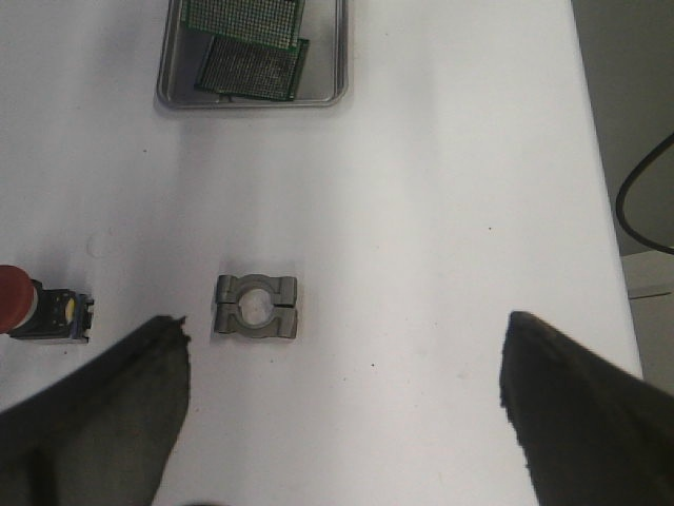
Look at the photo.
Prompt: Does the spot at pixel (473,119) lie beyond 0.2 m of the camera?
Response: yep

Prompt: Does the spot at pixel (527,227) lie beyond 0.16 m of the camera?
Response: yep

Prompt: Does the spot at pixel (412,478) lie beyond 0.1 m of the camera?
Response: yep

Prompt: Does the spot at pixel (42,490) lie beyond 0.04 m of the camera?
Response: yep

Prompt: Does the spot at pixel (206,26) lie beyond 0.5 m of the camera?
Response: nope

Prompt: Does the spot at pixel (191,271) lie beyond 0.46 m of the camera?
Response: nope

